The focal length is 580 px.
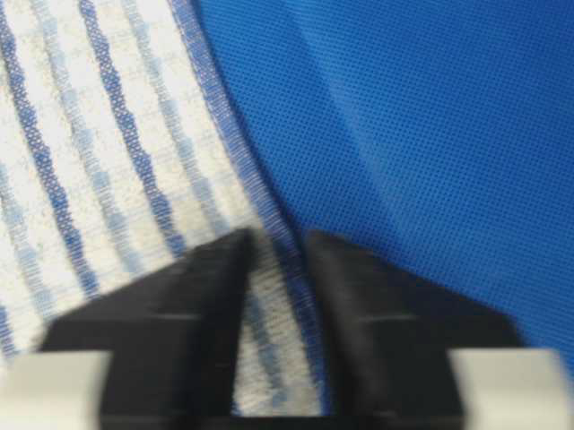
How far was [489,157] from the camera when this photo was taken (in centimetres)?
16.0

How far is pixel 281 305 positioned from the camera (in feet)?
0.526

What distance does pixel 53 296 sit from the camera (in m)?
0.154

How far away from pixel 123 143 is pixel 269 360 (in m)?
0.071

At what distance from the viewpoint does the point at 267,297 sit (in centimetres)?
16.1

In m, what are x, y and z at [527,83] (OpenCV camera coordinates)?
(0.068, -0.039, 0.163)

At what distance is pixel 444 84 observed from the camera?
0.531 ft

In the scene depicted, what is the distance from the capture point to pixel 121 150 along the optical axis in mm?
160

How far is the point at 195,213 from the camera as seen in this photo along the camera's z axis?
6.22 inches

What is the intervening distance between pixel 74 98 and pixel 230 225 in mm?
56

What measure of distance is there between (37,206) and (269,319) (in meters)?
0.070

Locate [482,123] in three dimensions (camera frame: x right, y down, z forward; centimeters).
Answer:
(5.5, -2.8, 16.1)

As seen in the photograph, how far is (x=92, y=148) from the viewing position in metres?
0.160

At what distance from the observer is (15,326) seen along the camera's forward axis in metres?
0.162

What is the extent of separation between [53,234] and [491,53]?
0.429ft

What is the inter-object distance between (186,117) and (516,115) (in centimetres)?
9.1

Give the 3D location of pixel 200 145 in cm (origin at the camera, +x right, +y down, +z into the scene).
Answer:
(-2.3, -2.1, 16.0)
